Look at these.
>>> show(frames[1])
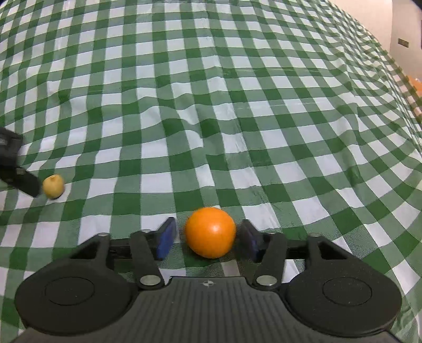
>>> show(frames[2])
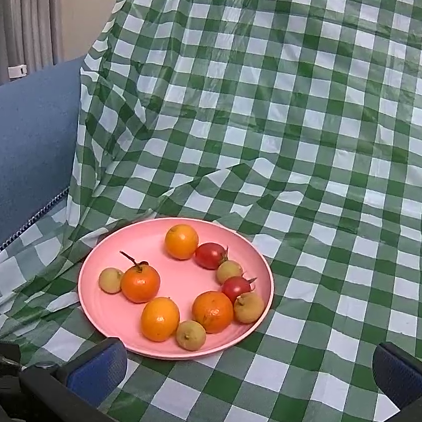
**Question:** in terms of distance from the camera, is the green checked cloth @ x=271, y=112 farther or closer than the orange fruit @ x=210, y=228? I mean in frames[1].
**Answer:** Farther.

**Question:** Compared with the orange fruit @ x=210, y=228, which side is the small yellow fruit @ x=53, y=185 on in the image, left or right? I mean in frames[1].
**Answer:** Left.

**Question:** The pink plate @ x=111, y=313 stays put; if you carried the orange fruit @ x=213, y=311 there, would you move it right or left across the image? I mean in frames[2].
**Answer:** Left.

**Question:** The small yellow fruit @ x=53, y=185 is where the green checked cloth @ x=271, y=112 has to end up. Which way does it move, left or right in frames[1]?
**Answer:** Left.

